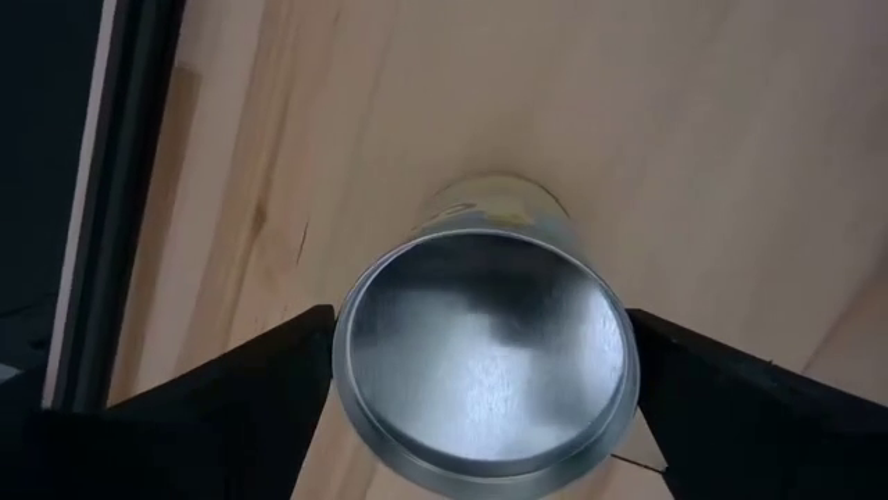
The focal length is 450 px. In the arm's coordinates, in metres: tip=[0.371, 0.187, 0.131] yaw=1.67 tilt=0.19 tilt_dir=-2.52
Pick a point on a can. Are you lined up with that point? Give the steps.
Can: pixel (483, 357)
Going straight down, the gripper lands at: (488, 333)
Error right in the picture ≈ 0.000 m
Error up in the picture ≈ -0.002 m
Picture right, in the arm's axes = (cos(yaw), sin(yaw)) = (cos(1.67), sin(1.67)) = (-0.099, 0.995)
Picture up, in the arm's axes = (-sin(yaw), cos(yaw)) = (-0.995, -0.099)
Move = error right × picture right + error up × picture up = 0.000 × (-0.099, 0.995) + (-0.002) × (-0.995, -0.099) = (0.002, 0.000) m
New position = tip + move = (0.371, 0.187) + (0.002, 0.000) = (0.373, 0.187) m
Length of the move = √(0.002² + 0.000²) = 0.002 m
Lined up (within 0.02 m)? 0.002 < 0.02, so yes
